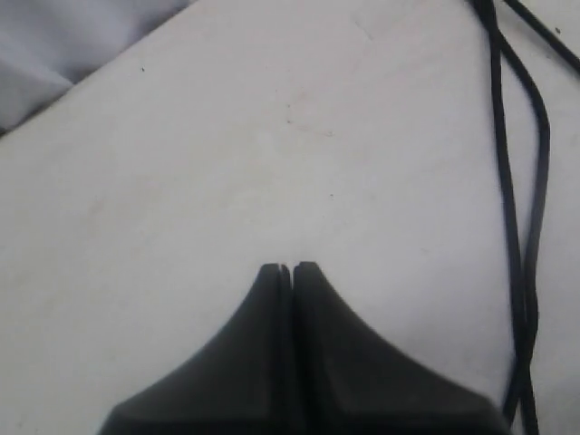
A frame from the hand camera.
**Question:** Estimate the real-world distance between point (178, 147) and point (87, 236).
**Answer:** approx. 10.5 centimeters

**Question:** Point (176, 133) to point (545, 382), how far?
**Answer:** approx. 31.4 centimeters

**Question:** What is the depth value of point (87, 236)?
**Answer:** approx. 36.8 centimeters

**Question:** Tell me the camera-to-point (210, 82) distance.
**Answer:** approx. 38.1 centimeters

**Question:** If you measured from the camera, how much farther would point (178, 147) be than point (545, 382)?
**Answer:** approx. 10.7 centimeters

